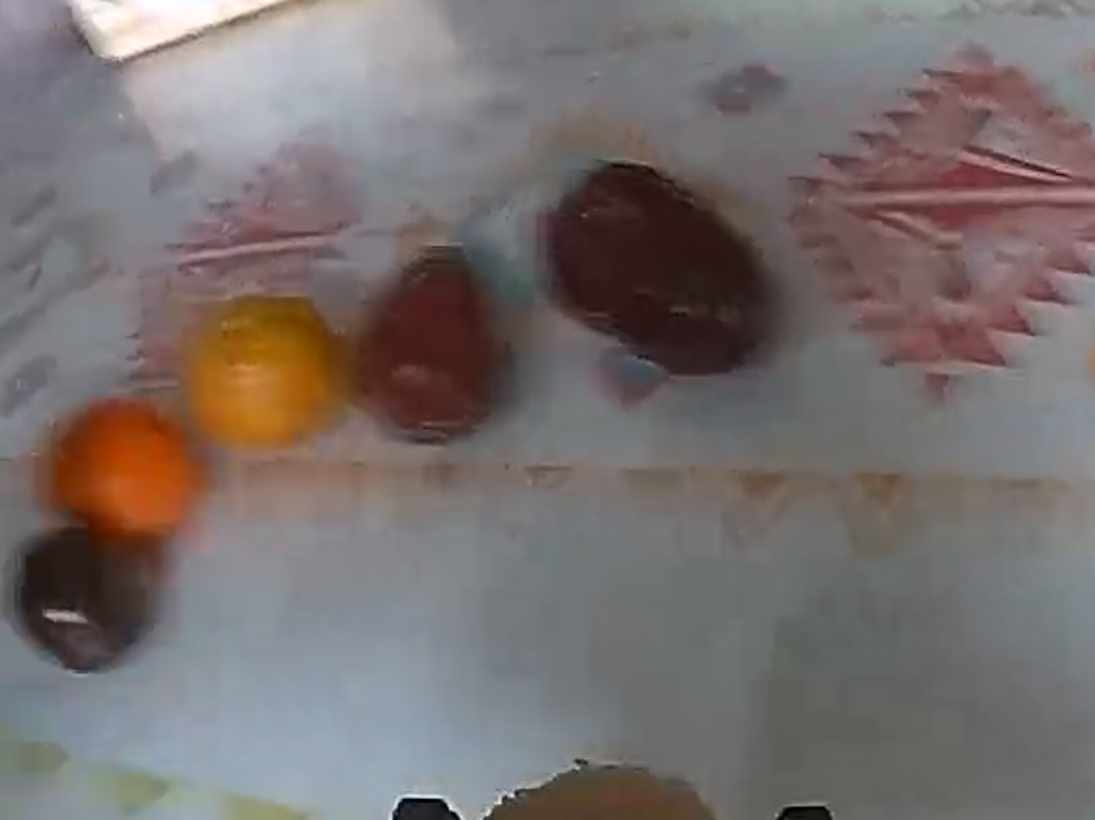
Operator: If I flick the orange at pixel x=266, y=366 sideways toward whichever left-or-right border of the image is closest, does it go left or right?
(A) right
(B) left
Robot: B
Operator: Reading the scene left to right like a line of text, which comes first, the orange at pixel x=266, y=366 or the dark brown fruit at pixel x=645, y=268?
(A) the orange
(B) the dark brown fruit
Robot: A
